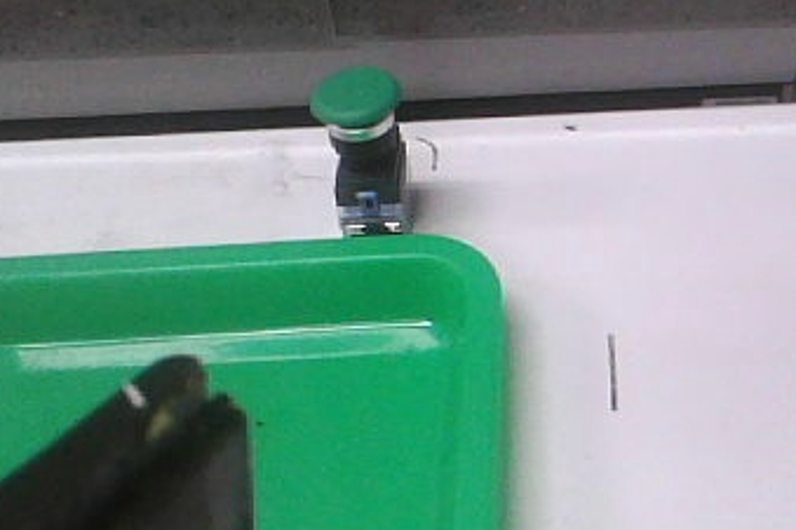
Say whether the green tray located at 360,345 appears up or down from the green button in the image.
Down.
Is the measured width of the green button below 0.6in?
No.
